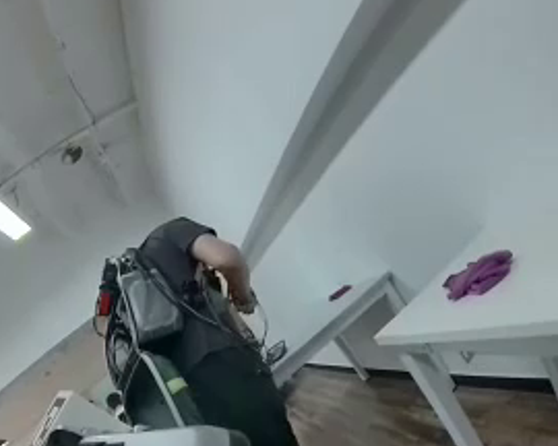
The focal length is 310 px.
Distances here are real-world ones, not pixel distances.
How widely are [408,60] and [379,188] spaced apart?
512 mm

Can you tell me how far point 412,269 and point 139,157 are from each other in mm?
3128

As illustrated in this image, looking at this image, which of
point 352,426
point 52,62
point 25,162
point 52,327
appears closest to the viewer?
point 352,426

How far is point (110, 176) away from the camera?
3.338 metres

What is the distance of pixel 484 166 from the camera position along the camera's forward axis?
877mm

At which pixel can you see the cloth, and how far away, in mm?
(478, 275), 557 mm

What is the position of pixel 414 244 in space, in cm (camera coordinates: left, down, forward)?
(-56.2, 7.1, 126.3)

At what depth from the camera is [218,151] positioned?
198.6 cm

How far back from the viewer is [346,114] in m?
1.246

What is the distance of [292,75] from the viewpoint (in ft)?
3.811

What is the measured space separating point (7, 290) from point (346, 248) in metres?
4.001

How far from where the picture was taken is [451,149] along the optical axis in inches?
37.52

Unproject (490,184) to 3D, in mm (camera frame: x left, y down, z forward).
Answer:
(-637, -148, 885)

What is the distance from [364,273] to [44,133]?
2742mm

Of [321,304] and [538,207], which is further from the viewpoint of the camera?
[321,304]

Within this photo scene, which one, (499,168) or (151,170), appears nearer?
(499,168)

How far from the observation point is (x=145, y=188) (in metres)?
3.943

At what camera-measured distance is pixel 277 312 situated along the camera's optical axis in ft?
10.369
